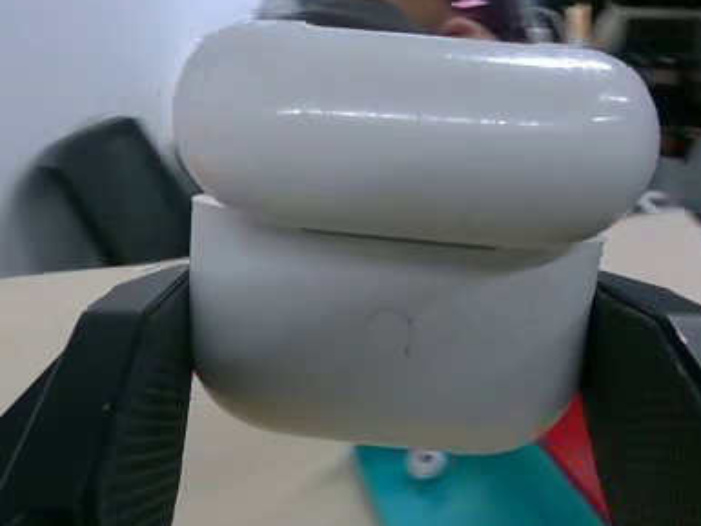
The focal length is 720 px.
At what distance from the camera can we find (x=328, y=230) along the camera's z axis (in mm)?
81

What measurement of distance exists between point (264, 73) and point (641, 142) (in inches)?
1.61

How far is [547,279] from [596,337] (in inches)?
0.57

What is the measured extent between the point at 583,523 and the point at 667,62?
0.214 metres

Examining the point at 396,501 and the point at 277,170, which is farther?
the point at 396,501

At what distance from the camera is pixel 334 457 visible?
0.447 m

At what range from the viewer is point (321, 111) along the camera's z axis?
7.5 centimetres

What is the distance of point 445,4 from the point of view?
101.7 cm

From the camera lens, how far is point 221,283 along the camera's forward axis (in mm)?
87

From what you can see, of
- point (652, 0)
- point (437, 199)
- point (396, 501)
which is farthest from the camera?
point (396, 501)

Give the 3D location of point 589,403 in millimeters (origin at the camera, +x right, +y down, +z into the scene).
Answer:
(31, 18, 95)

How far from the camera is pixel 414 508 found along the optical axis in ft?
1.283

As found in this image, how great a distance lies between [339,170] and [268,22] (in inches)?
0.90

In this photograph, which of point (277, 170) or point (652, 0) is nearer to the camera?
point (277, 170)

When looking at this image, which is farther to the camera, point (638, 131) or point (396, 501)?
point (396, 501)

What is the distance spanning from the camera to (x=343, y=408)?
0.088 metres

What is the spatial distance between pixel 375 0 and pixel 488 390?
0.957m

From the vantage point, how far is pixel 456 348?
0.276 feet

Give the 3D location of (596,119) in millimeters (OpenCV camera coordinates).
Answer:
(26, -15, 75)

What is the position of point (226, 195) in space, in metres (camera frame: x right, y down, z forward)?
(-0.014, -0.008, 0.081)

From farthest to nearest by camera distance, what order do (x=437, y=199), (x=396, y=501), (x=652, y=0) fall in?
(x=396, y=501), (x=652, y=0), (x=437, y=199)

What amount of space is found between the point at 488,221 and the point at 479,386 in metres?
0.021

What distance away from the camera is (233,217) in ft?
0.277
